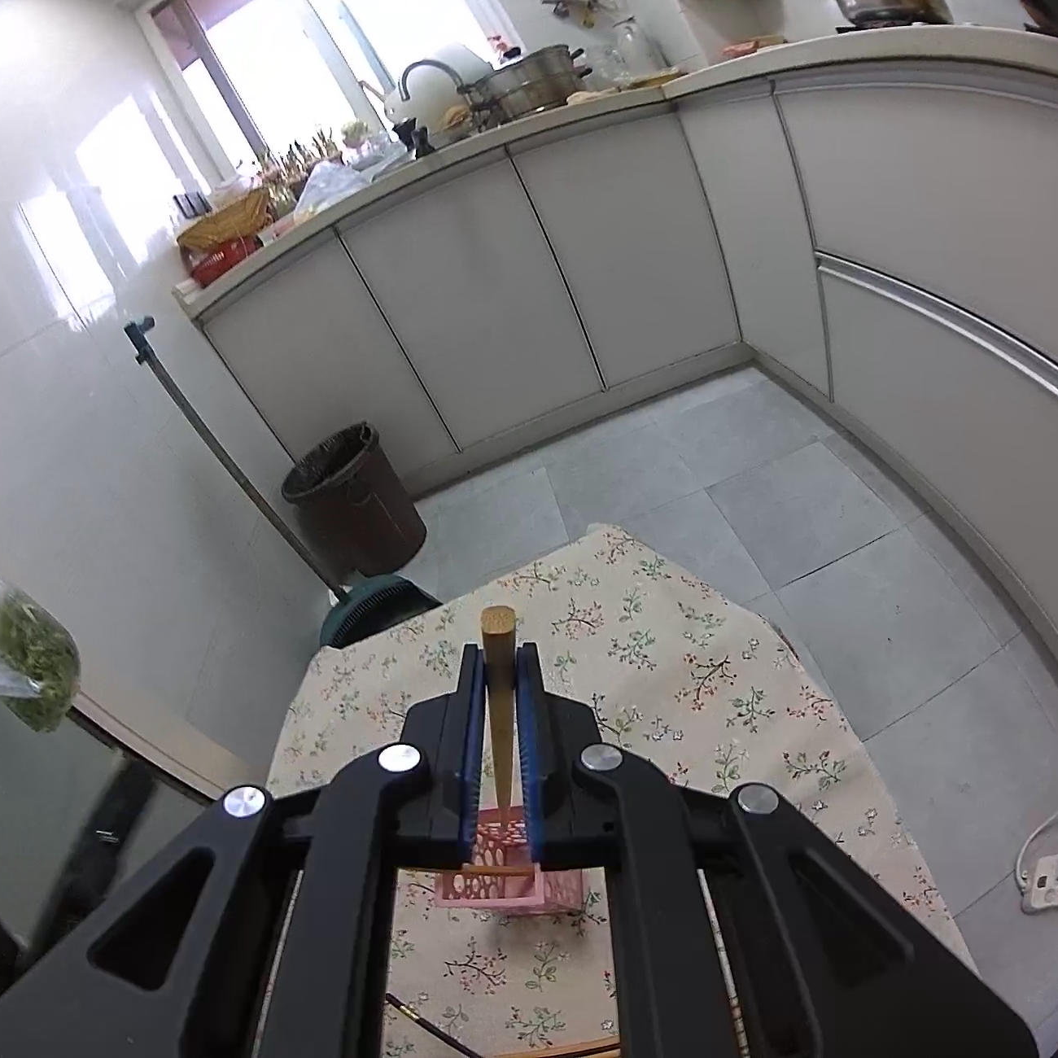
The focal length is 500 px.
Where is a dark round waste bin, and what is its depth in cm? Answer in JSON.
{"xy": [344, 487], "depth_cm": 101.4}
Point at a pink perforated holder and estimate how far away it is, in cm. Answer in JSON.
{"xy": [543, 890], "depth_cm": 25.6}
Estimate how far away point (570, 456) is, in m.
1.24
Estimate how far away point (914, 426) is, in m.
0.60
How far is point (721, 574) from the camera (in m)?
0.81
